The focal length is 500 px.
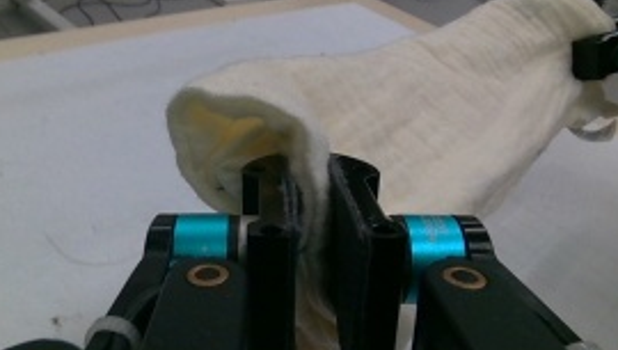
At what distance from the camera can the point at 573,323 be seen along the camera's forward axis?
0.940 feet

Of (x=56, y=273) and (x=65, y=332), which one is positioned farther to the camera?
(x=56, y=273)

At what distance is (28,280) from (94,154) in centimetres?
10.3

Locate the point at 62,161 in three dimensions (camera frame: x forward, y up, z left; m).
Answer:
(0.293, 0.009, 0.152)

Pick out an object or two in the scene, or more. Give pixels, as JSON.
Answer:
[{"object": "fabric", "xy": [413, 117]}]

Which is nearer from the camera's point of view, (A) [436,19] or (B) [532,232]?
(B) [532,232]

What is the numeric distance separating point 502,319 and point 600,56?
0.870ft

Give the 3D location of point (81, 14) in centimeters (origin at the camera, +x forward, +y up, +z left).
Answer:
(191.7, 64.9, 92.2)

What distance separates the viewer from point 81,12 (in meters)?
1.94

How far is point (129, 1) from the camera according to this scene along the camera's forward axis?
83.43 inches

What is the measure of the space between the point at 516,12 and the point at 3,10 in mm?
2088

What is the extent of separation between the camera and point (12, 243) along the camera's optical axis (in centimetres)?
23.7

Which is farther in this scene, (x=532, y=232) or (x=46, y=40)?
(x=46, y=40)

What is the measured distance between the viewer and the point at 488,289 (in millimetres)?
71

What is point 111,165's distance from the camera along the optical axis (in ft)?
0.98

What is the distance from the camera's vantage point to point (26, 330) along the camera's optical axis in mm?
205

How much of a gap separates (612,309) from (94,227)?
0.29m

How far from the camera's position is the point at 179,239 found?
3.20 inches
